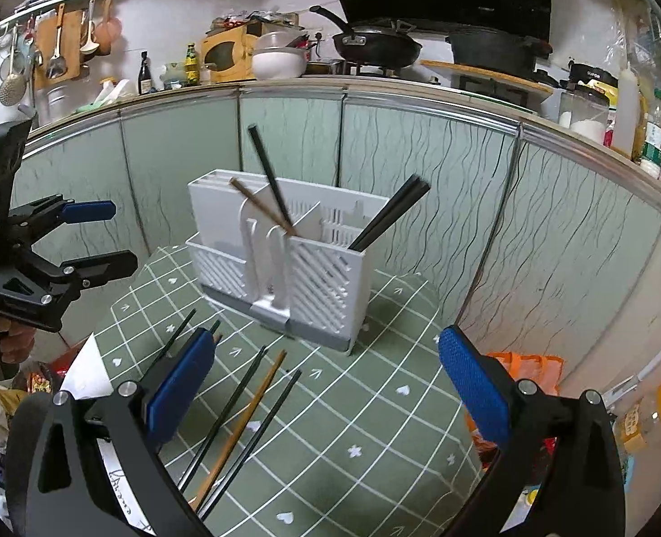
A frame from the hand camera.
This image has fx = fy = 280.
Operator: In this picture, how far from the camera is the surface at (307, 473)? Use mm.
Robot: ~221 millimetres
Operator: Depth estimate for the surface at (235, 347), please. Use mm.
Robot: ~341 millimetres
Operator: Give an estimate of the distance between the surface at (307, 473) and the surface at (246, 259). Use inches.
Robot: ~9.6 inches
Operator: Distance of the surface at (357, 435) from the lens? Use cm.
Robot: ~25.7 centimetres
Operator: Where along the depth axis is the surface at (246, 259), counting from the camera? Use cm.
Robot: ~30.7 centimetres
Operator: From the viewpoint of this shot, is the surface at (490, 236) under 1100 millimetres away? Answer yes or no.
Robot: yes
